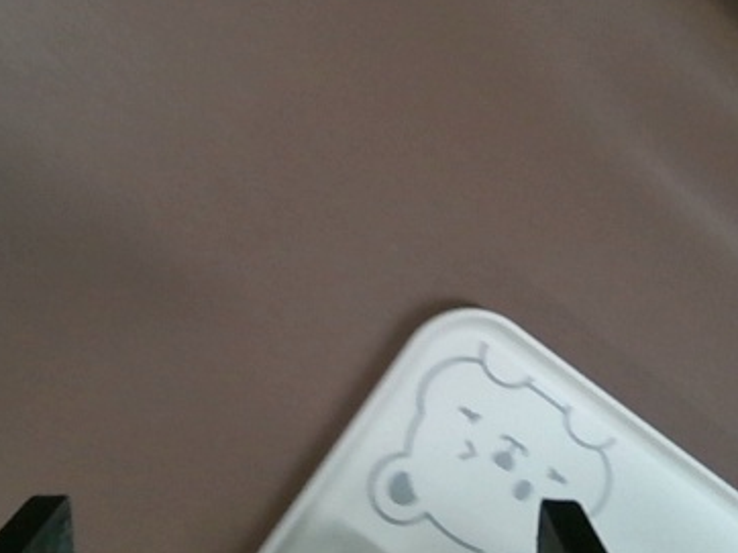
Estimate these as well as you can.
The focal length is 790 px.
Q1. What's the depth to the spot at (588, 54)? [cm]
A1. I'd say 37.3 cm.

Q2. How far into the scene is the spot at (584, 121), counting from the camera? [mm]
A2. Estimated at 372 mm.

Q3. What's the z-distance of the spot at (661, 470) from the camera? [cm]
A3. Roughly 37.6 cm.

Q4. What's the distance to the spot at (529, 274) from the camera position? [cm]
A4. It's roughly 36.8 cm from the lens.

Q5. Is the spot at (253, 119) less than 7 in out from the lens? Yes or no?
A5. no

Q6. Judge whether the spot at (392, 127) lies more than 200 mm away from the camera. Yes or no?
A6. yes

